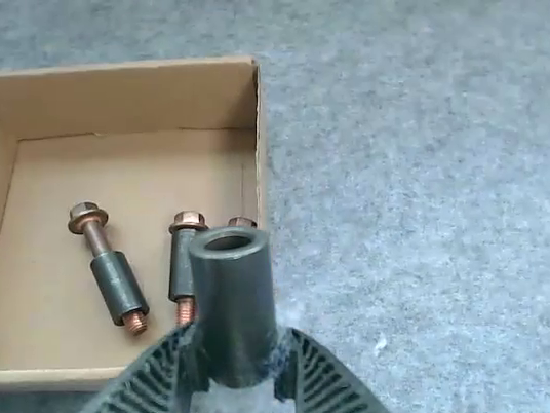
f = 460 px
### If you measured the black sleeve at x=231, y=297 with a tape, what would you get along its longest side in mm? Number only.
39

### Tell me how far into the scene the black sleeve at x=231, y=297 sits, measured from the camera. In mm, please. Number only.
101

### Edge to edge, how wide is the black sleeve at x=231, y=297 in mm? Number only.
18

